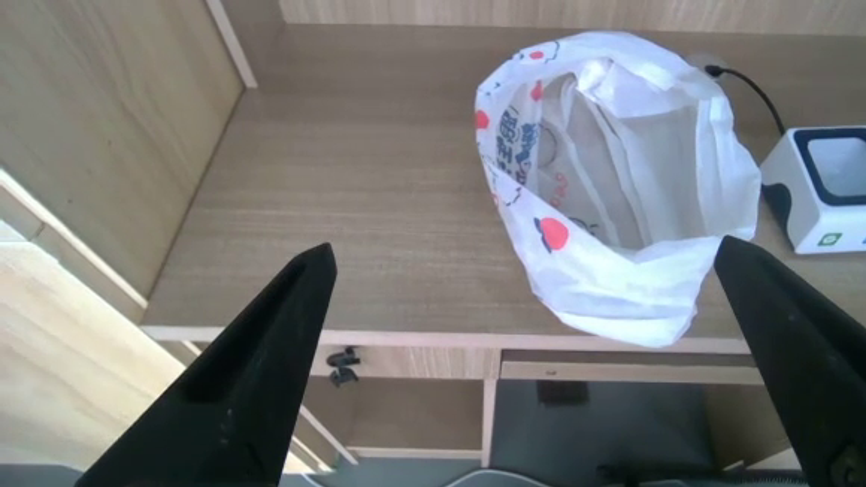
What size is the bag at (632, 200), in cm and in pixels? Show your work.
Physical size ≈ 29.2 cm
Edges: (563, 39), (687, 327)
Size in the image = √((687 - 563)² + (327 - 39)²) = 314 px
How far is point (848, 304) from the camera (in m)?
0.448
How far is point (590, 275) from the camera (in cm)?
36.5
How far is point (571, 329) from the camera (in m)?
0.424
